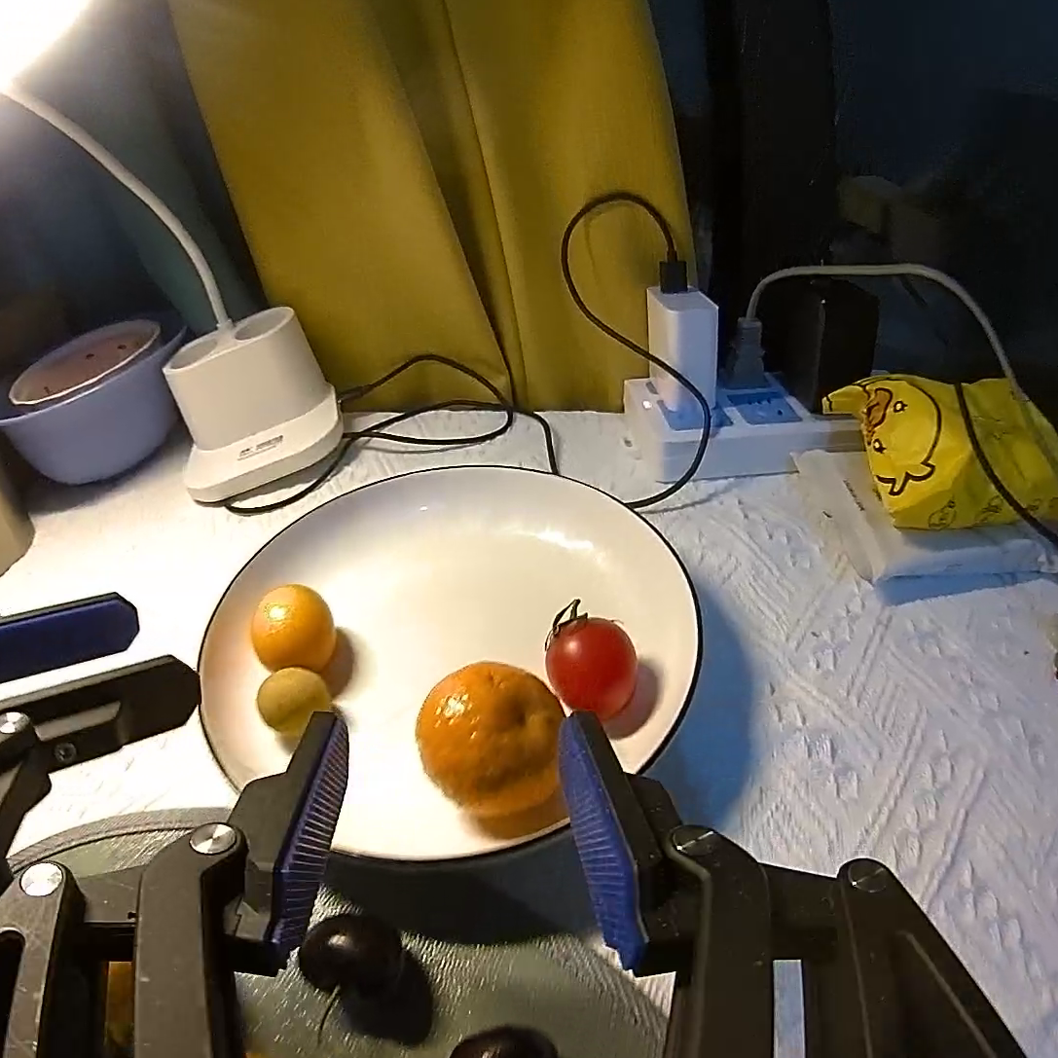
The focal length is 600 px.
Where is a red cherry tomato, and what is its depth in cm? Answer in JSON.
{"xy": [594, 668], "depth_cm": 18.0}
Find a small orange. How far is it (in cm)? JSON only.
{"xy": [291, 628], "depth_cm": 20.9}
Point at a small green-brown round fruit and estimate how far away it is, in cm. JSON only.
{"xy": [291, 694], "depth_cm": 19.2}
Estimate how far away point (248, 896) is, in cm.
7.2
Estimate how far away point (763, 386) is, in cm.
29.8
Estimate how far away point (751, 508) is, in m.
0.264
